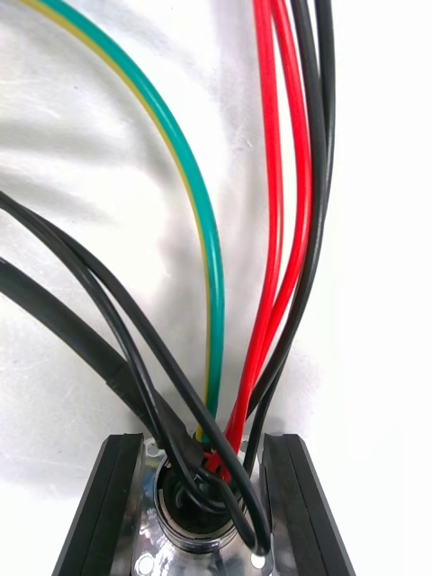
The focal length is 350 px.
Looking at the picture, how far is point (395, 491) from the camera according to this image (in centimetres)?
11.5

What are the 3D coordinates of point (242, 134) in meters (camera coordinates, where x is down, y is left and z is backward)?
(-0.034, -0.007, -0.078)

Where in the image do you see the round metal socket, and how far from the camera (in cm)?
(190,526), 8.6 cm

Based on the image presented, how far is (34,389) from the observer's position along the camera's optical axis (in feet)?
0.323

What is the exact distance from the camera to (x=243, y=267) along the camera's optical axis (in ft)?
0.290

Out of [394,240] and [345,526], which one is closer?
[394,240]

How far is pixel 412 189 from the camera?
8.0 centimetres

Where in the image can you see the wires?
(212, 270)

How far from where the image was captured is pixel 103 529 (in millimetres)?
71

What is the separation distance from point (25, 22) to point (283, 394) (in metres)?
0.106

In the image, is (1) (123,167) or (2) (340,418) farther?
(2) (340,418)

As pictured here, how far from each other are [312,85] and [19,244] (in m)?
0.074

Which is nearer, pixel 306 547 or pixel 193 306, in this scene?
pixel 306 547

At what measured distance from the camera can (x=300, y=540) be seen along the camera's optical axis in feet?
0.236

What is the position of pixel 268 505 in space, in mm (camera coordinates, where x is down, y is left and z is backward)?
(55, -14, -88)

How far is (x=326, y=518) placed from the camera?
7.6 cm

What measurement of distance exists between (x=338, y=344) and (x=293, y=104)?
0.198 ft

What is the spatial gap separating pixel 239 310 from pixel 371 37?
66 millimetres

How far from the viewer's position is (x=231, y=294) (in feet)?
0.299
